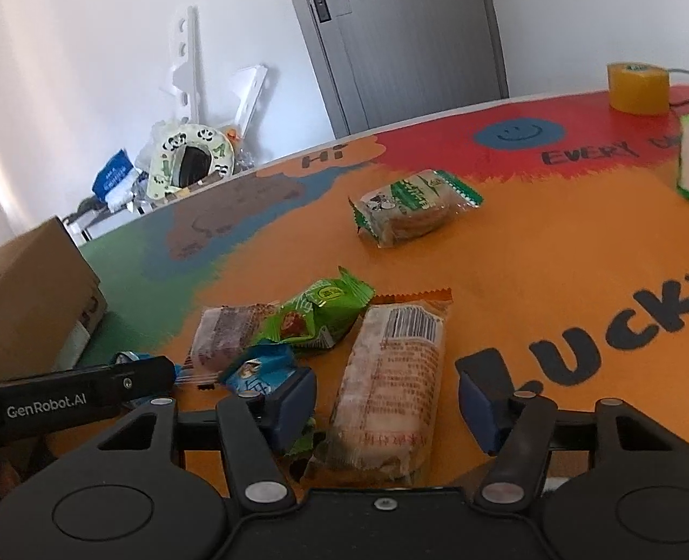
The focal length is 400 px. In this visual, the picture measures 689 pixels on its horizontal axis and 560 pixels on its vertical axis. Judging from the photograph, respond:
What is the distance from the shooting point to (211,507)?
0.172ft

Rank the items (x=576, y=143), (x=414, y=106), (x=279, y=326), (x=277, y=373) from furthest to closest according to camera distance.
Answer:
(x=414, y=106) > (x=576, y=143) > (x=279, y=326) > (x=277, y=373)

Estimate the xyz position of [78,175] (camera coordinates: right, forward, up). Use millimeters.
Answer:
(-1542, 1902, 589)

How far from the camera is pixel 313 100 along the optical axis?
1767mm

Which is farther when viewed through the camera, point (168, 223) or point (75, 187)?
point (75, 187)

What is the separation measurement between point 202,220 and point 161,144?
4.322ft

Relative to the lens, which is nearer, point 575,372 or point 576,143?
point 575,372

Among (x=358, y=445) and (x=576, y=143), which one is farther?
(x=576, y=143)

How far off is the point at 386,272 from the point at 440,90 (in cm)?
180.5

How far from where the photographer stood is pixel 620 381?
140mm

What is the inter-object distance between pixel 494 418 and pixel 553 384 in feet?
0.272

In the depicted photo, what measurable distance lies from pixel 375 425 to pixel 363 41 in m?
1.860

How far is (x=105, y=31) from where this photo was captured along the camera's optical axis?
1.458 m

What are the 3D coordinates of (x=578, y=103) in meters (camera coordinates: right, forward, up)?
(0.281, 0.403, 0.219)

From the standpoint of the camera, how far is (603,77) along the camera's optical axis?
2.976 ft

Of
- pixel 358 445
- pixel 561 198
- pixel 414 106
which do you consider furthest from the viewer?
pixel 414 106

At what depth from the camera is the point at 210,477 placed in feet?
0.524

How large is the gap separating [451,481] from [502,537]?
0.332ft

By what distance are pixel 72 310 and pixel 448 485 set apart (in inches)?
11.97

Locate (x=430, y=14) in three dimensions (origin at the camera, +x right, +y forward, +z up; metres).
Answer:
(0.360, 1.532, 1.213)

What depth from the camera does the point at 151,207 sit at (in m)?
1.710

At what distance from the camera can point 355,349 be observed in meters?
0.174

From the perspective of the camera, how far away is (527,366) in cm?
16.5
